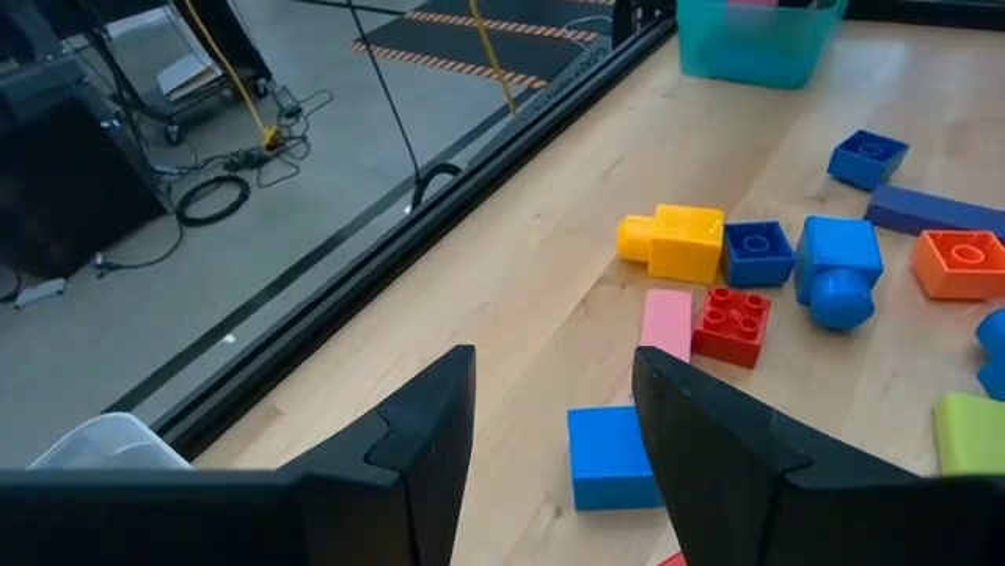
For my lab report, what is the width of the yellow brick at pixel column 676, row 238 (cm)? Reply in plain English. Width-wise, the yellow brick at pixel column 676, row 238 comes in at 6 cm.
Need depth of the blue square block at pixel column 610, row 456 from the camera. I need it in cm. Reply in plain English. The distance from the camera to the blue square block at pixel column 610, row 456 is 20 cm.
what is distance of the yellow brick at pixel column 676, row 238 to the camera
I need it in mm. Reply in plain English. Seen from the camera, the yellow brick at pixel column 676, row 238 lies at a depth of 281 mm.
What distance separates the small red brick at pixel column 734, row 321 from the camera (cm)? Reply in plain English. From where the picture was taken, the small red brick at pixel column 734, row 321 is about 25 cm away.
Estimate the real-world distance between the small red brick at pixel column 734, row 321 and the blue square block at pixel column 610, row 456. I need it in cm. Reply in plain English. The Euclidean distance from the small red brick at pixel column 734, row 321 to the blue square block at pixel column 610, row 456 measures 10 cm.
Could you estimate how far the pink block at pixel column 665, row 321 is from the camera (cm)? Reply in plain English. The pink block at pixel column 665, row 321 lies at roughly 26 cm from the camera.
